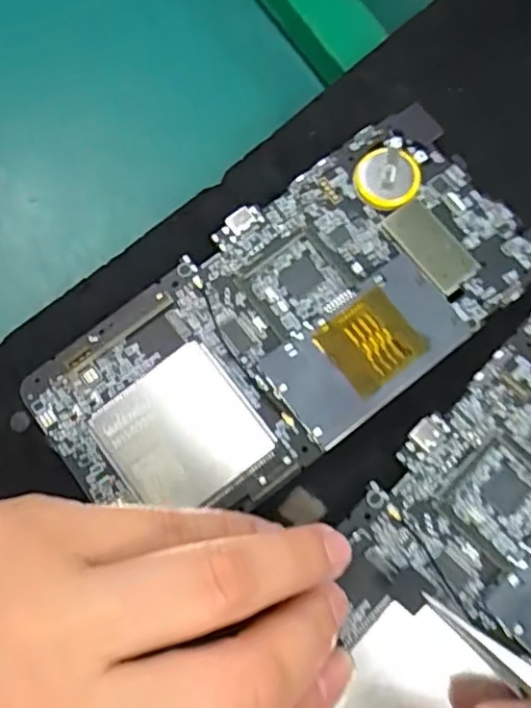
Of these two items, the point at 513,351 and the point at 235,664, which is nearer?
the point at 235,664

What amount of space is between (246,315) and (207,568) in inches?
3.24

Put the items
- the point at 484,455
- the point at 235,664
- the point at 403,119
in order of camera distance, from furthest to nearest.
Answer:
1. the point at 403,119
2. the point at 484,455
3. the point at 235,664

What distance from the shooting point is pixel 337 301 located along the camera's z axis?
201 mm

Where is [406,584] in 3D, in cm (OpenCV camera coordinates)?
(3.8, 6.2, 17.8)

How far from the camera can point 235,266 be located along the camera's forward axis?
0.670ft

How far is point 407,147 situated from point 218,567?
141 mm

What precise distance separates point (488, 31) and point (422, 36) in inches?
0.84

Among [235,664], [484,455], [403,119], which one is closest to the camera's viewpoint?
[235,664]

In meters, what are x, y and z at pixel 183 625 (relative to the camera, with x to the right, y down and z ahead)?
(-0.017, 0.057, 0.140)

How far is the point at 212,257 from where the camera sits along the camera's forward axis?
0.205 m

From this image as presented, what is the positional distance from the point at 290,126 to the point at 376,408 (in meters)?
0.101

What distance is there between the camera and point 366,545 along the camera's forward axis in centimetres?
18.7

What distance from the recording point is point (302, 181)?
0.209 metres

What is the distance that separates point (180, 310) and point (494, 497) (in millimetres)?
107

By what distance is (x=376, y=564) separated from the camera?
0.608ft

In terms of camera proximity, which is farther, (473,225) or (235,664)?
(473,225)

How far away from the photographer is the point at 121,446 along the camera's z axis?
19.3cm

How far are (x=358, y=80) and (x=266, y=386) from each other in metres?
0.110

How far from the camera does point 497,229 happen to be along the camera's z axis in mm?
203

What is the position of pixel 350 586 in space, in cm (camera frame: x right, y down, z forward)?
(2.4, 6.5, 18.5)

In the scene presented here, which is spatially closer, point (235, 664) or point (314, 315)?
point (235, 664)

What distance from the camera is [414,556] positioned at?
18.6 centimetres
